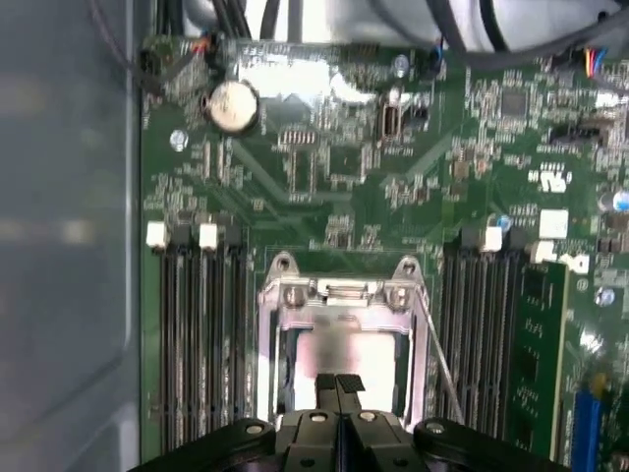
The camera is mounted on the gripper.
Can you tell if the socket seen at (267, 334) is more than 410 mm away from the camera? No.
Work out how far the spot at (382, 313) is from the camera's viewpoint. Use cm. Approx. 17.1 cm.
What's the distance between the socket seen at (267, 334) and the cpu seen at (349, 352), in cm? Approx. 3.7 cm.
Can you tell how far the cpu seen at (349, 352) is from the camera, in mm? Approx. 170 mm.
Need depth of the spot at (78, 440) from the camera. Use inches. Approx. 5.2 in.
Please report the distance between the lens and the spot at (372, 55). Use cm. Approx. 16.9 cm.
